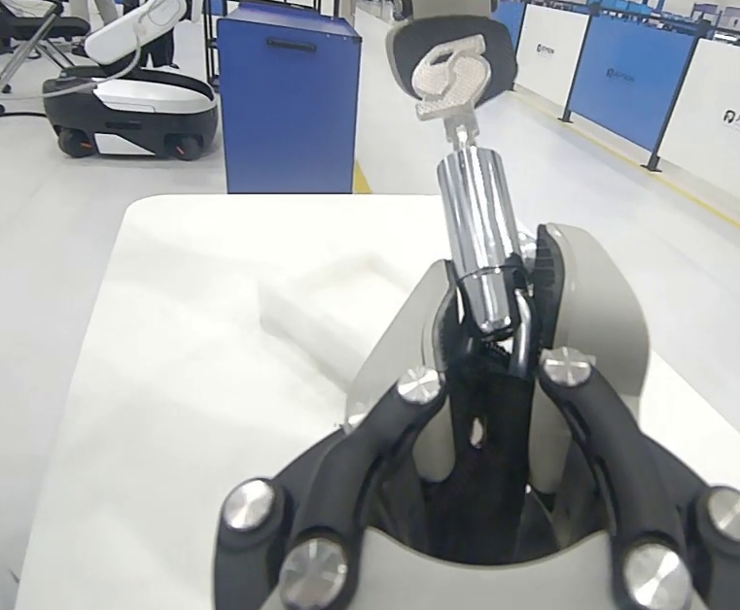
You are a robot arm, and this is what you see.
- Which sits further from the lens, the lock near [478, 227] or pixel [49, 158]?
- pixel [49, 158]
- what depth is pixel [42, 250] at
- 1.93 meters
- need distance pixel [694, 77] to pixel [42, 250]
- 3.98 meters
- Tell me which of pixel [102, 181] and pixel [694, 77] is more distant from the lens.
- pixel [694, 77]
